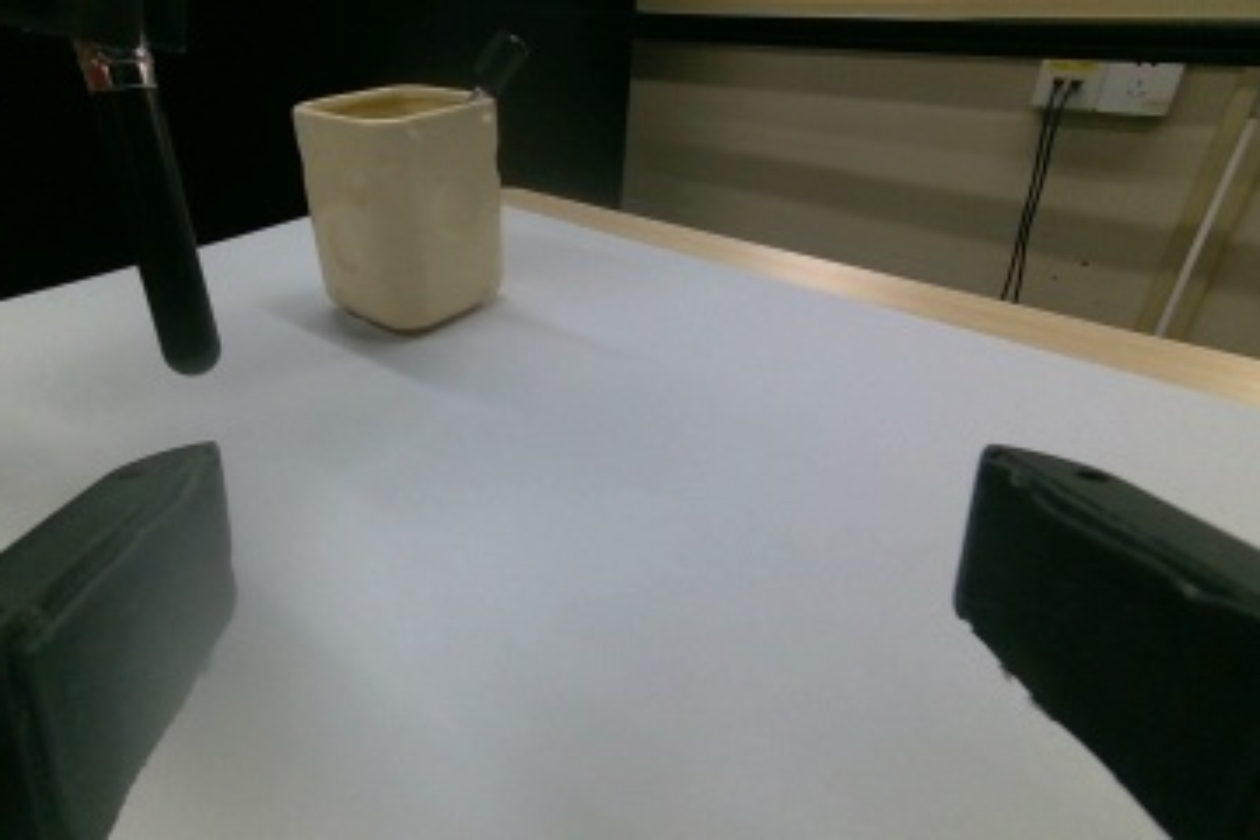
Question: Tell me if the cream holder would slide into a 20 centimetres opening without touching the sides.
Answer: yes

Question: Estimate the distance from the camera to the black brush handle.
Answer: 20.5 centimetres

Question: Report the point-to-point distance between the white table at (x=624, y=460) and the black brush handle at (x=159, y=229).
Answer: 17.8 centimetres

